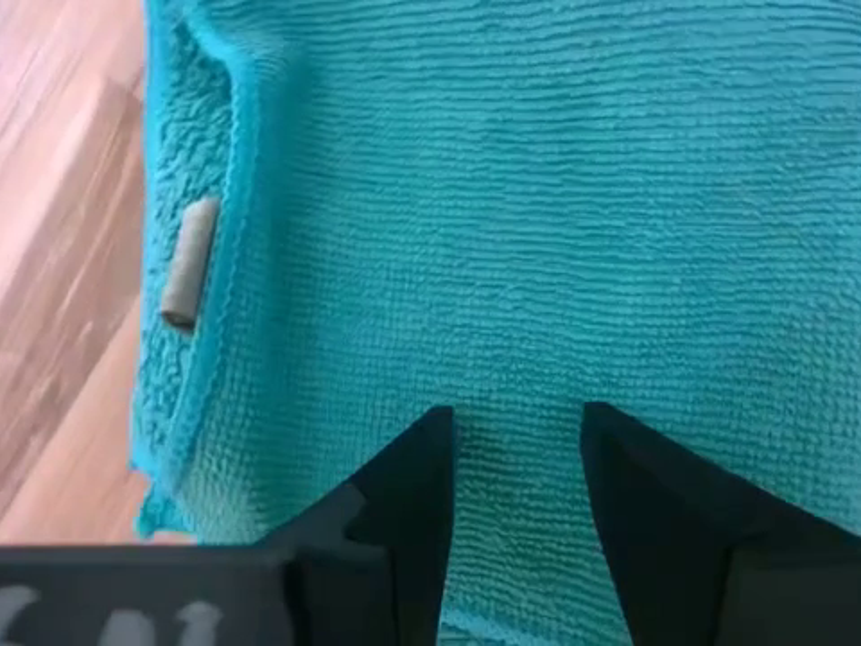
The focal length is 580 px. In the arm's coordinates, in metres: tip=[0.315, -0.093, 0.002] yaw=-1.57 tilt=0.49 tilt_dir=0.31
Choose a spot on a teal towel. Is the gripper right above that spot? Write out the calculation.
Teal towel: at (560, 203)
Where the gripper would land: (516, 429)
Error right in the picture: about 0.010 m
Error up in the picture: about 0.045 m
Picture right, in the arm's axes = (cos(yaw), sin(yaw)) = (cos(-1.57), sin(-1.57)) = (0.001, -1.000)
Picture up, in the arm's axes = (-sin(yaw), cos(yaw)) = (1.000, 0.001)
Move = error right * picture right + error up * picture up = 0.010 * (0.001, -1.000) + 0.045 * (1.000, 0.001) = (0.045, -0.010) m
Goal = tip + move = (0.315, -0.093) + (0.045, -0.010) = (0.360, -0.103) m
Length of the move = sqrt(0.045^2 + (-0.010)^2) = 0.046 m
Lined up (within 0.02 m)? 0.046 >= 0.02, so no
